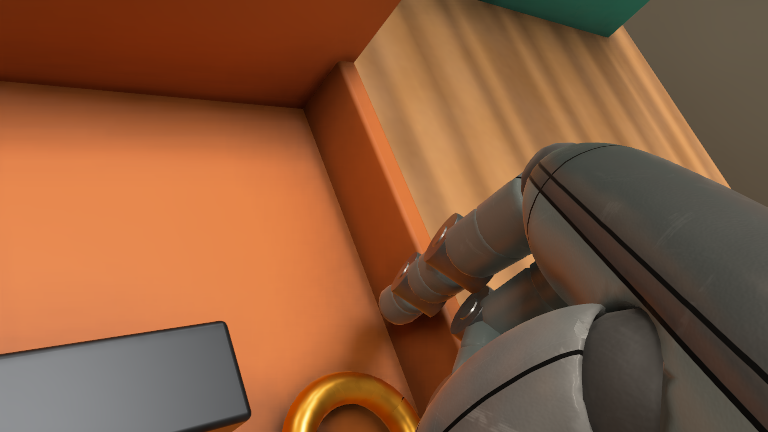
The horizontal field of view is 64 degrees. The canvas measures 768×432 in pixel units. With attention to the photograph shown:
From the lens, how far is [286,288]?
241mm

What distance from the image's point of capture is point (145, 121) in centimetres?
24.5

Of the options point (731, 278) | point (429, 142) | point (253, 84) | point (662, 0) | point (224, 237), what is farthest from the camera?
point (662, 0)

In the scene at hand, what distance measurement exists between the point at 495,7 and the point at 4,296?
1.440 ft

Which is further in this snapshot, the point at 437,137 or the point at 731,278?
the point at 437,137

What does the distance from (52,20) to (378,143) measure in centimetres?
12.6

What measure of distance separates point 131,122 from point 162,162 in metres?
0.020

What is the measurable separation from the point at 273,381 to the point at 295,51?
0.135 m

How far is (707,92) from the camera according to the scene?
126.2 cm

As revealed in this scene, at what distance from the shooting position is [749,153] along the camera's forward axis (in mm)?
1207

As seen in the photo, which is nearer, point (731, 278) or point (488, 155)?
point (731, 278)

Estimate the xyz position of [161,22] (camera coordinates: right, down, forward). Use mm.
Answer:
(-80, -69, 222)

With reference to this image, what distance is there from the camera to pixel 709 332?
73 mm

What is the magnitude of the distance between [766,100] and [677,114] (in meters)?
0.708

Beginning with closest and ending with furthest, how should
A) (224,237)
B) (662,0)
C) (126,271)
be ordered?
(126,271) → (224,237) → (662,0)

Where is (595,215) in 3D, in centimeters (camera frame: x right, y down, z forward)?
(3.6, 0.0, 10.6)

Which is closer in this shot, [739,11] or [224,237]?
[224,237]

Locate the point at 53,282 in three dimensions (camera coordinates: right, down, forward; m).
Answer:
(-0.103, 0.021, 0.194)

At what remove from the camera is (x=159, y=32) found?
226 millimetres

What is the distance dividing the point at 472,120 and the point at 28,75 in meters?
0.259

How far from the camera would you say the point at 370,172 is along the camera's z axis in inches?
10.36

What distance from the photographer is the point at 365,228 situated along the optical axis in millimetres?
267

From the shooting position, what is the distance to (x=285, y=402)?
216mm
